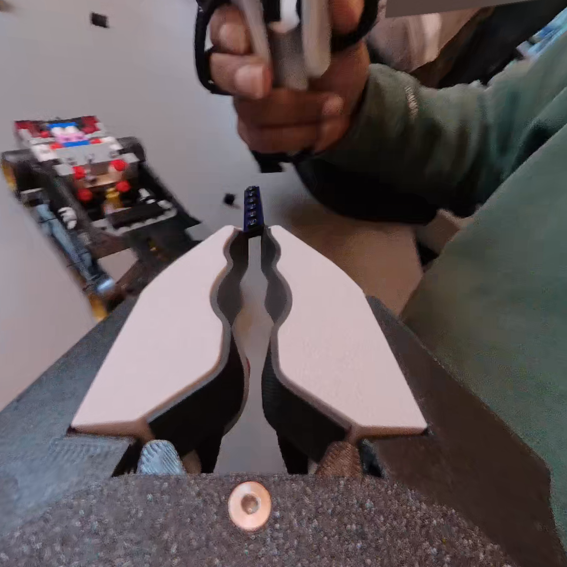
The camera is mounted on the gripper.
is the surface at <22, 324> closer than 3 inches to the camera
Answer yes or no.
no
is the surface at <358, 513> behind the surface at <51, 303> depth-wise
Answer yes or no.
no
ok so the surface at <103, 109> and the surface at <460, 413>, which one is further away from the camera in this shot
the surface at <103, 109>
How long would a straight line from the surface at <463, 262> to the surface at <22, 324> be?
10.9 inches
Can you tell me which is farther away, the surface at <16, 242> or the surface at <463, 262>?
the surface at <463, 262>
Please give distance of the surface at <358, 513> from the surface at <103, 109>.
12.2 inches
